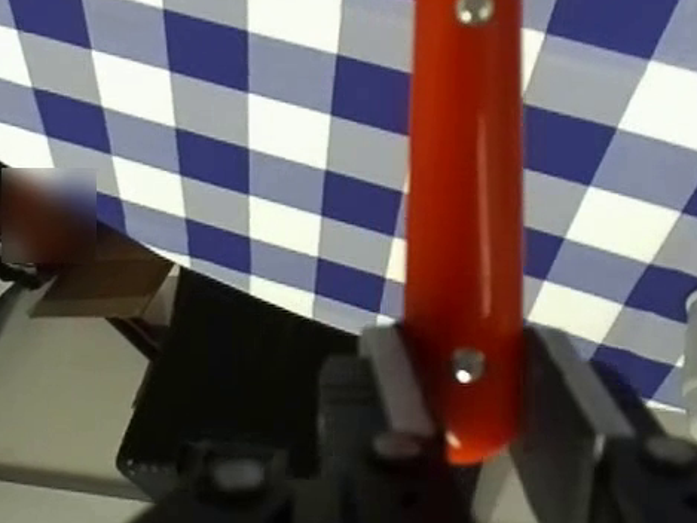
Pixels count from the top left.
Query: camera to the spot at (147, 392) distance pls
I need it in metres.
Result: 1.577 m
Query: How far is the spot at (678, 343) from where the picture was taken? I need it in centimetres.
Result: 60.1 cm
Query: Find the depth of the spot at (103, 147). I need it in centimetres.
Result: 60.2 cm
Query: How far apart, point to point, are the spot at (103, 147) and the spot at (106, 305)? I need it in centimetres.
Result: 127.4 cm
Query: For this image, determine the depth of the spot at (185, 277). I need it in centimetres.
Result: 165.8 cm
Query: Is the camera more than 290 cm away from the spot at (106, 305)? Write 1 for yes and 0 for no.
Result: 0
